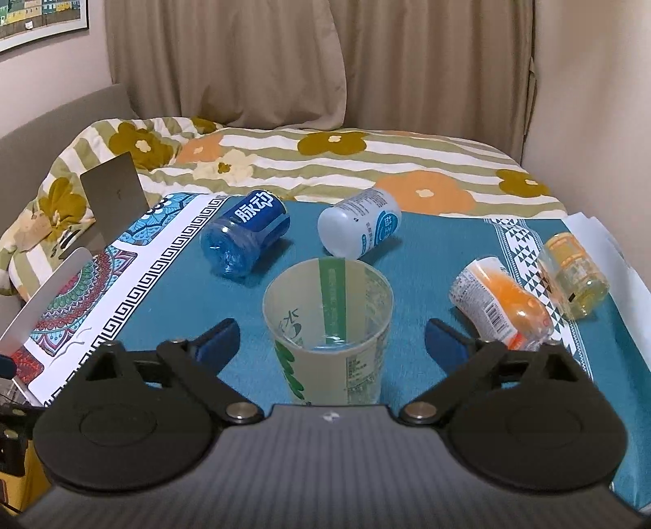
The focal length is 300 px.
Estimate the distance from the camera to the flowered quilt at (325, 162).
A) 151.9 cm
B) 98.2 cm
B)
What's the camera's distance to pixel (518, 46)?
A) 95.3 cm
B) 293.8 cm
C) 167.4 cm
A)
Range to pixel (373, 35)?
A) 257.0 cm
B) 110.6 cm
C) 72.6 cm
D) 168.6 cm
B)
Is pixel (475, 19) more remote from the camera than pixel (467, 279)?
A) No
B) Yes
B)
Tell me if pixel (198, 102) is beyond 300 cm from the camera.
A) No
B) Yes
A)
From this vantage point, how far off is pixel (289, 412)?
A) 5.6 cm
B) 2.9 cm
A)
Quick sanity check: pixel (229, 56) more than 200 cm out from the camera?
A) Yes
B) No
B)
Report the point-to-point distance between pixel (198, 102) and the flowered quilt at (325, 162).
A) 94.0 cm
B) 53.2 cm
A)
